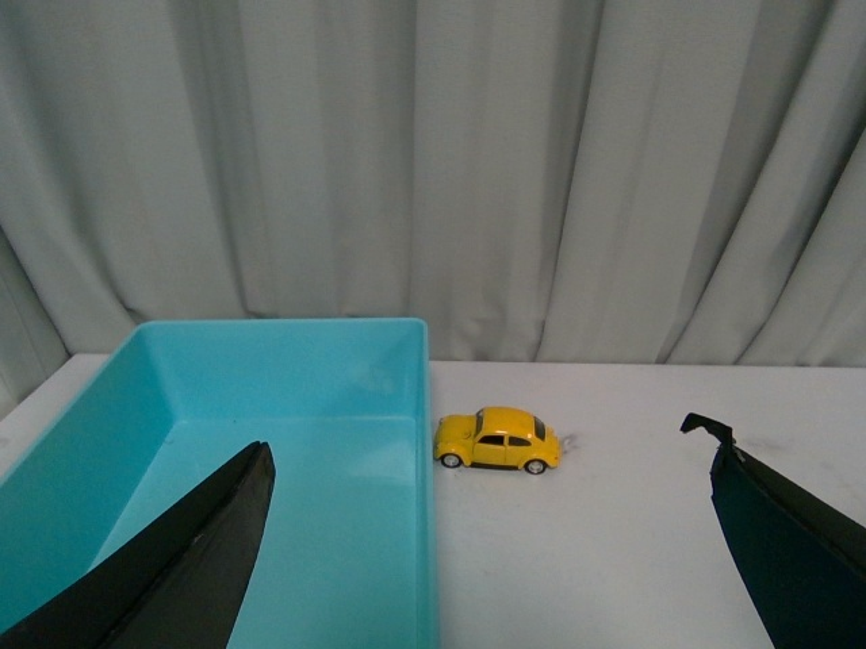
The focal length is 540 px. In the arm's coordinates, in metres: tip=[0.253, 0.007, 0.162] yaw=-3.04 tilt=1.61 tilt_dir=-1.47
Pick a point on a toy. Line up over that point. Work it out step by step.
Toy: at (495, 438)
Where the gripper would land: below the image
Error right in the image ≈ 0.047 m
Error up in the image ≈ 0.264 m
Image right, in the arm's axes = (cos(yaw), sin(yaw)) = (cos(-3.04), sin(-3.04)) = (-0.995, -0.101)
Image up, in the arm's axes = (-sin(yaw), cos(yaw)) = (0.101, -0.995)
Move = error right * image right + error up * image up = 0.047 * (-0.995, -0.101) + 0.264 * (0.101, -0.995) = (-0.020, -0.267) m
Goal = tip + move = (0.253, 0.007) + (-0.020, -0.267) = (0.233, -0.260) m
Distance to move = sqrt((-0.020)^2 + (-0.267)^2) = 0.268 m
Lined up before moving (within 0.02 m)? 0.268 >= 0.02, so no
